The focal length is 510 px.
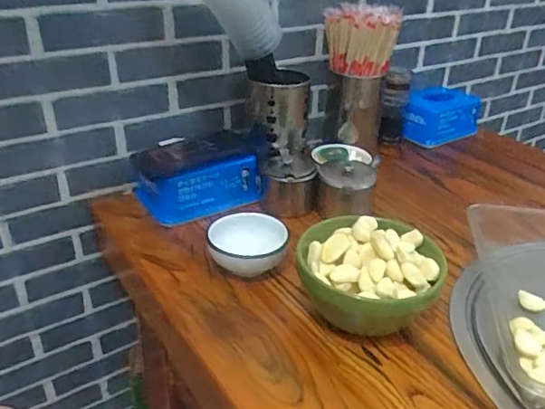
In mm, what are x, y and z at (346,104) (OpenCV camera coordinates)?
(135, -183, 929)

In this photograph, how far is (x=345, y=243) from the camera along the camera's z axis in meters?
0.530

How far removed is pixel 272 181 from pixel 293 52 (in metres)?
0.293

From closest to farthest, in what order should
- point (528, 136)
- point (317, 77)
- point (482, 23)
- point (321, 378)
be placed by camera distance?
point (321, 378)
point (317, 77)
point (482, 23)
point (528, 136)

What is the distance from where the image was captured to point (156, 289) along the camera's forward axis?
0.595m

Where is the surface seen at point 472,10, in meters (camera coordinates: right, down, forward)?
(0.429, -0.417, 1.093)

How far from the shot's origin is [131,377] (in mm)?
946

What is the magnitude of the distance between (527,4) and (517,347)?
101.8cm

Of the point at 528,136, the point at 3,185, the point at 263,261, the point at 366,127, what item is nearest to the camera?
the point at 263,261

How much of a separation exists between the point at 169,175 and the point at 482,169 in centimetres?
53.8

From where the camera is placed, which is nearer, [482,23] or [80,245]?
[80,245]

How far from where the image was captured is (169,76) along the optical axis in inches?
29.18

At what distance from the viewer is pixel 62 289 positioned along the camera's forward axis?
80.7 cm

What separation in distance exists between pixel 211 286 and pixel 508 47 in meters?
1.034

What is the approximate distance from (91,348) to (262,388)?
0.527 meters

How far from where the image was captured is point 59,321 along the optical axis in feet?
2.717

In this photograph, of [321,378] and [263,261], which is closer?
[321,378]

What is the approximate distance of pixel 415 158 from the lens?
0.921 metres

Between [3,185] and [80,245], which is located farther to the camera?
[80,245]

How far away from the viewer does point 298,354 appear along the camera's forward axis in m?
0.496

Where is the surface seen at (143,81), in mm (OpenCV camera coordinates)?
(-187, -178, 738)

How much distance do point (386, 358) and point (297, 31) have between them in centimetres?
56.0

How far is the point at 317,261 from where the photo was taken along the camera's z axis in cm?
52.8
